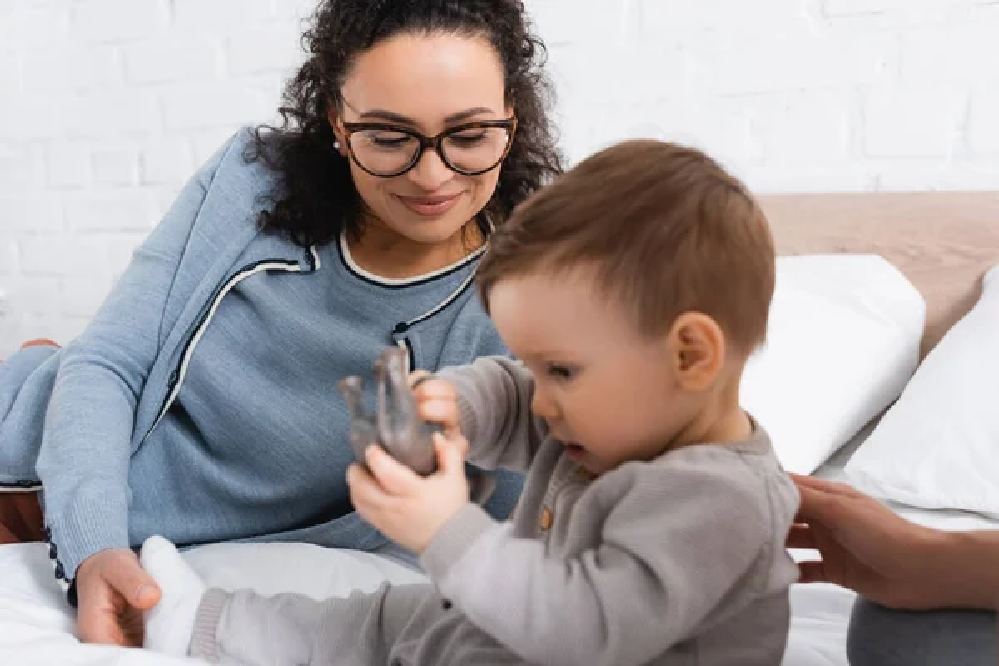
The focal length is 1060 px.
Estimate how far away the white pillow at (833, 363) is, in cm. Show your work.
Edges: (814, 254), (814, 471)
Real span ≈ 29.0 cm
Apparent span = 471 - 254 = 217 px
Depth = focal length × real span / apparent span = 1060 × 29.0 / 217 = 141.7 cm
